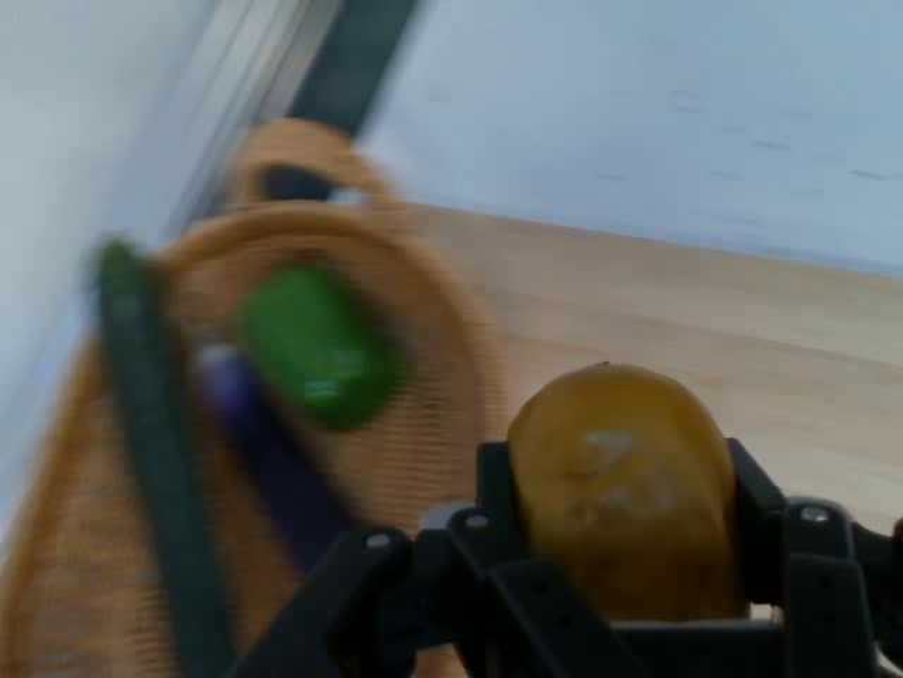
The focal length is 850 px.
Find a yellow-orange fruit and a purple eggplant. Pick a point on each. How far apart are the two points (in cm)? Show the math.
Yellow-orange fruit: at (625, 486), depth ≈ 14.5 cm
Purple eggplant: at (268, 452), depth ≈ 47.8 cm
Difference across the image ≈ 13.8 cm
Depth difference = 47.8 - 14.5 = 33.3 cm
Distance = √(difference across the image² + depth difference²) = √(13.8² + 33.3²) = 36.0 cm
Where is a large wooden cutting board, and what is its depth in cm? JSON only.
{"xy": [676, 311], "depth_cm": 46.4}
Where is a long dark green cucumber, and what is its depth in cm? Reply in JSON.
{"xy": [157, 452], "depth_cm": 42.0}
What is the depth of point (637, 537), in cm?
14.2
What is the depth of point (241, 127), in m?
0.61
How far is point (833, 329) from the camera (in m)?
0.44
